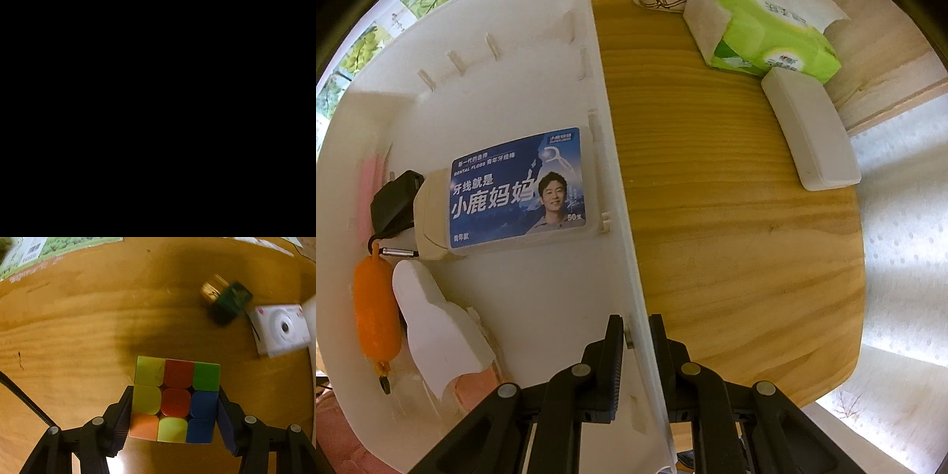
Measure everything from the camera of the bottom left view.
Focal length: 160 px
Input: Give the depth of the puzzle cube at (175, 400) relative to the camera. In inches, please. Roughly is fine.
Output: 4
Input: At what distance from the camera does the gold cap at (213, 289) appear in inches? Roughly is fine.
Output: 6
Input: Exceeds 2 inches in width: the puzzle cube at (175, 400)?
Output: No.
